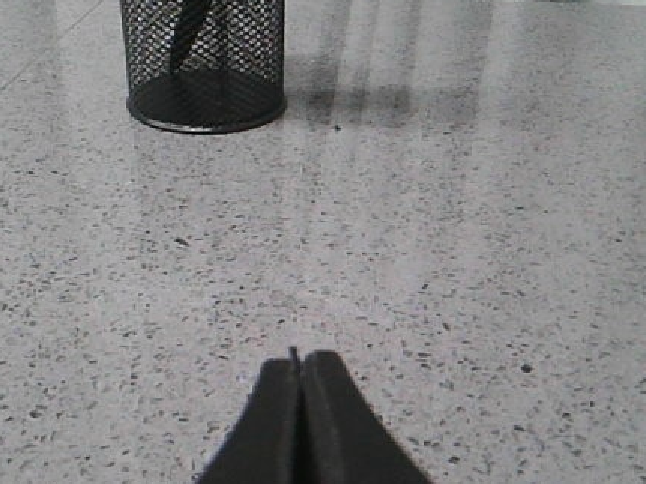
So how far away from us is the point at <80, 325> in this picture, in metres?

0.227 m

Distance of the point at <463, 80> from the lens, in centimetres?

42.1 cm

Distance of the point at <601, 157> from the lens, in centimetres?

34.2 cm

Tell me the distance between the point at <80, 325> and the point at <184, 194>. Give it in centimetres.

8.6 cm

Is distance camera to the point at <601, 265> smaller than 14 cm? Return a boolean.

false

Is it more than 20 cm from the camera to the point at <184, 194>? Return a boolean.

true

